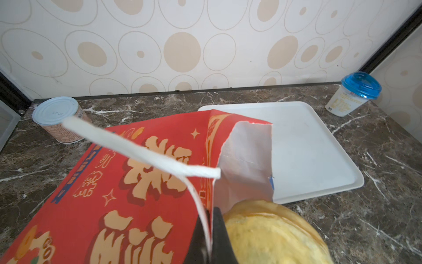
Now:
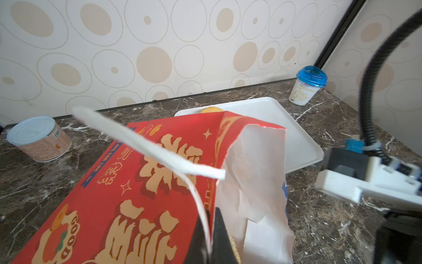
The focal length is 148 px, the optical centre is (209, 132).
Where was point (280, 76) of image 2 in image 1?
[317, 78]
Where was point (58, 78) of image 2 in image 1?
[84, 57]
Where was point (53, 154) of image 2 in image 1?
[74, 137]
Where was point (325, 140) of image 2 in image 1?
[365, 161]
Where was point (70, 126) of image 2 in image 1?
[92, 108]
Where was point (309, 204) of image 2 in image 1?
[340, 237]
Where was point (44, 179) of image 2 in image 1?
[64, 162]
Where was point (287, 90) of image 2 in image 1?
[324, 96]
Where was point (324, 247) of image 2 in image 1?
out of view
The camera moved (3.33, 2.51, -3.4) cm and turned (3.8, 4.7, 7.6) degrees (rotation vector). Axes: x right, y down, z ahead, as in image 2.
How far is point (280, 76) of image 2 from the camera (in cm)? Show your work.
Match in image 1: (317, 78)
Lens distortion: small
Without the rotation = (317, 78) rotated by (-3.8, -4.7, -7.6) degrees = (291, 79)
Parallax in x = 291 - 280 = 11 px
Pixels from centre = 291 - 209 = 82 px
Depth = (focal length * move right - pixels from centre * move ahead) / parallax = (148 * 3.33 - 82 * (-3.4)) / 11 = (492.84 - (-278.8)) / 11 = 771.64 / 11 = 70.1 cm
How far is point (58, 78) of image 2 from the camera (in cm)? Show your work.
Match in image 1: (84, 57)
Lens distortion: small, but non-square pixels can throw off triangulation
Depth by eye: about 38.4 cm
